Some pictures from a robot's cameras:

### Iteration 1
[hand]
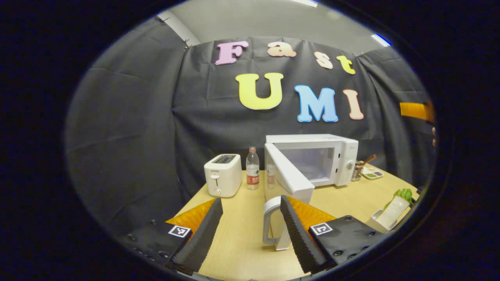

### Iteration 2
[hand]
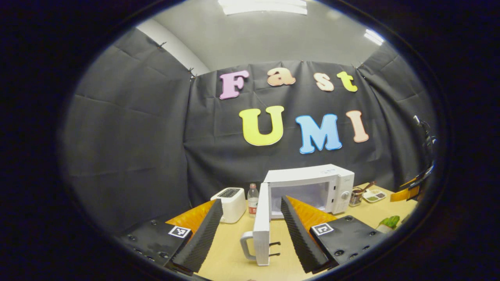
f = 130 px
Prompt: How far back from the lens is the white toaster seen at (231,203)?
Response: About 21.5 inches.

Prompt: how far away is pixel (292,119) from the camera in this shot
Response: About 36.6 inches.

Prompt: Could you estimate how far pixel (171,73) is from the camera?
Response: About 33.7 inches.

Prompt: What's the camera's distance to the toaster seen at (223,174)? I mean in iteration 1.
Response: About 19.7 inches.

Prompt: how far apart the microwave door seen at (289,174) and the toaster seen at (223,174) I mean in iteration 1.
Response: About 13.9 inches.

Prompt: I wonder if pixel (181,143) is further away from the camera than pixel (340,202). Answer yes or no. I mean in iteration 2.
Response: Yes.

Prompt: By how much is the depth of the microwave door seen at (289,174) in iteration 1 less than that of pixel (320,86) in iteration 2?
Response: 28.8 inches.

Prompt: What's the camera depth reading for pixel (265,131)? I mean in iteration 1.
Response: About 33.8 inches.

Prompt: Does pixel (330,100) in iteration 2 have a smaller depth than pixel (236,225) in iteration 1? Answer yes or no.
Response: No.

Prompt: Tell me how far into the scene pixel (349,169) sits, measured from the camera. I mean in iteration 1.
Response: About 18.1 inches.

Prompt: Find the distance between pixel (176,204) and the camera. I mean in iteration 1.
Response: About 28.3 inches.

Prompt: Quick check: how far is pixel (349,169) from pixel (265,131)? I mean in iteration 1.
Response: About 23.8 inches.

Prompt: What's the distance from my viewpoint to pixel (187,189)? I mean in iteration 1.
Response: About 37.0 inches.

